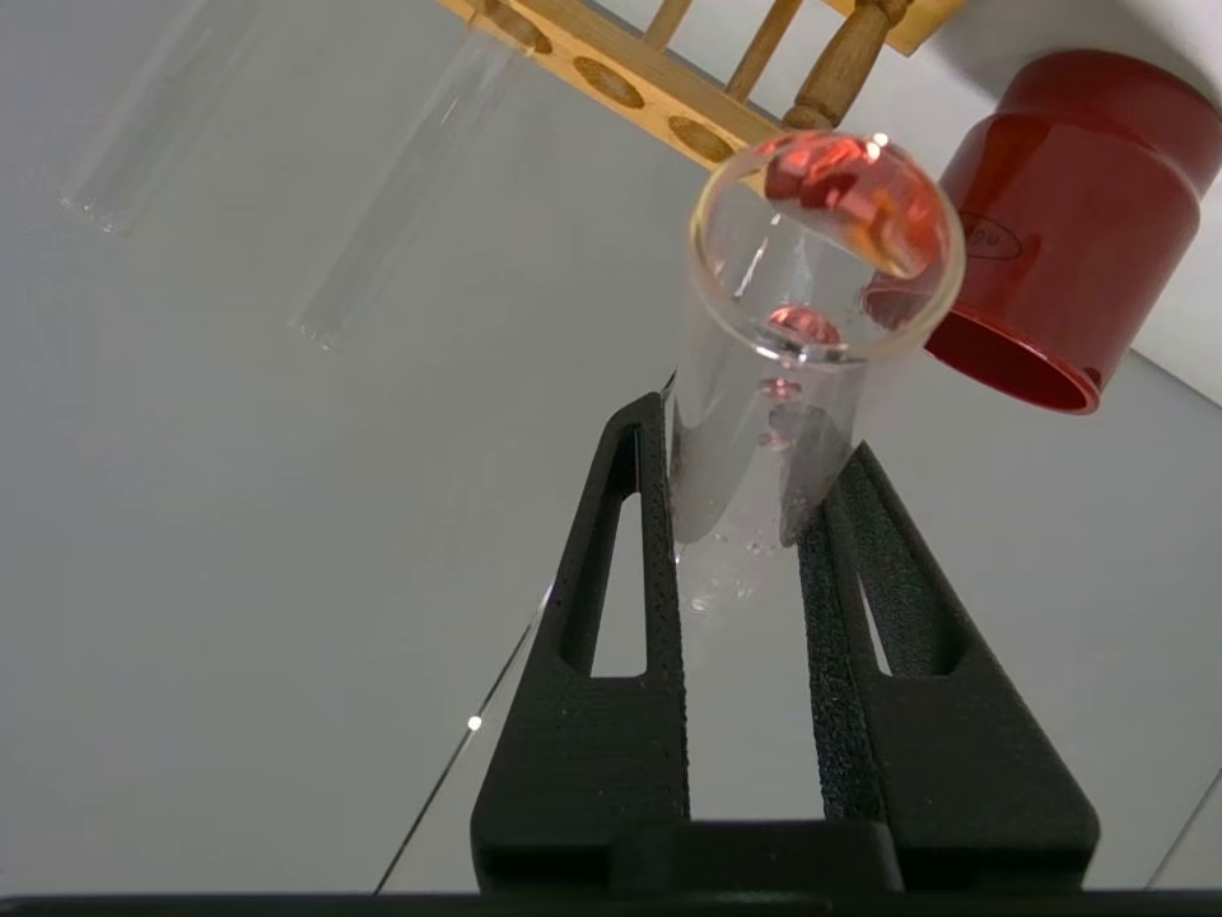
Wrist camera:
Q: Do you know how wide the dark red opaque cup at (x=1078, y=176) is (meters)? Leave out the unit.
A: 0.075
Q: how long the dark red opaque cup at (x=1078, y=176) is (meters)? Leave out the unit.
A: 0.114
